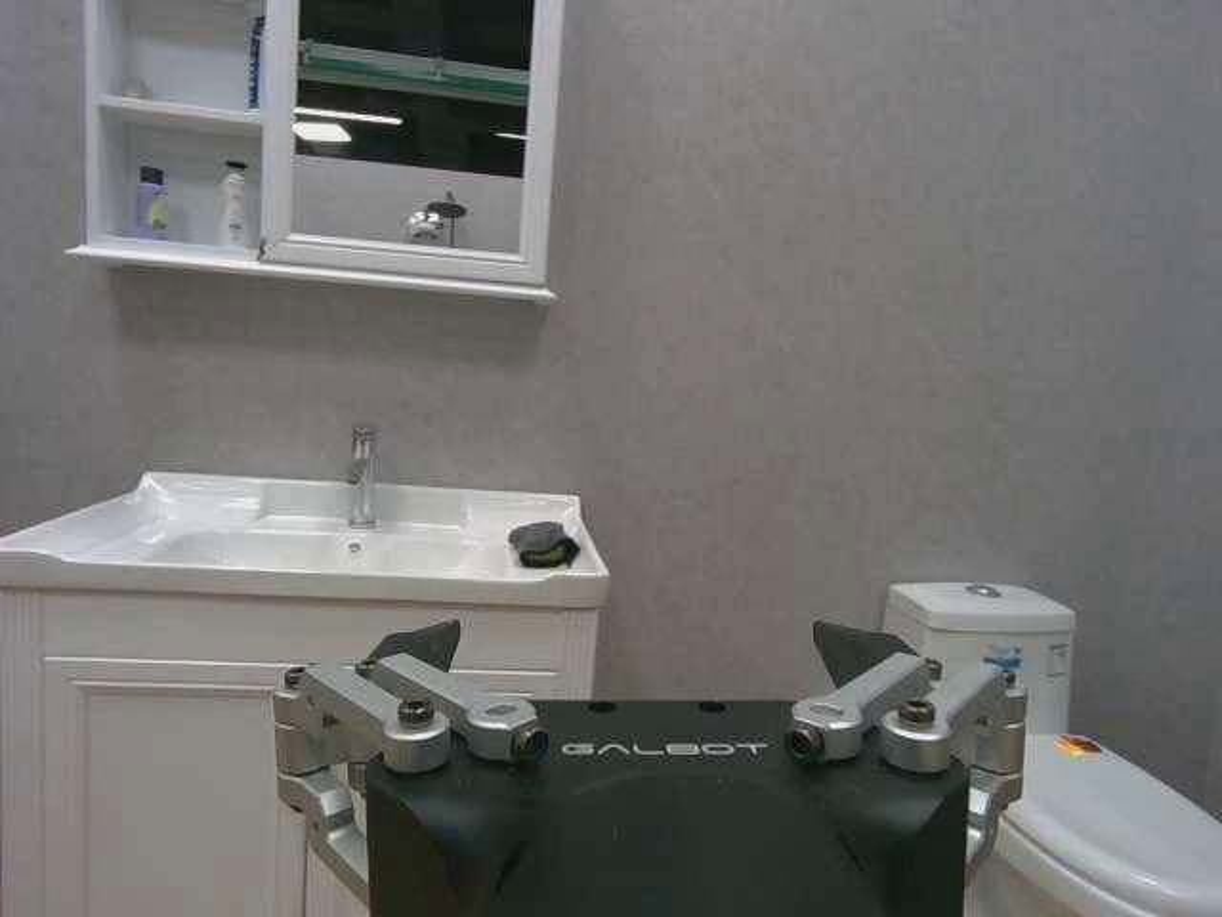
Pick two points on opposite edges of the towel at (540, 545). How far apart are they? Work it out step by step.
Physical size ≈ 11.1 cm
Edges: (510, 545), (577, 545)
Size in the image = 577 - 510 = 67 px
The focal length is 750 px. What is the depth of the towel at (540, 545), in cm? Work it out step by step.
Depth = focal length × physical size / size in the image = 750 × 11.1 / 67 = 124.3 cm
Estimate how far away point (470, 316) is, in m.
1.416
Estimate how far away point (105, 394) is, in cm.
134.7
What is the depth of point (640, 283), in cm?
145.2
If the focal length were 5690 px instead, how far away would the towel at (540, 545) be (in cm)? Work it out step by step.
Depth = focal length × physical size / size in the image = 5690 × 11.1 / 67 = 942.7 cm
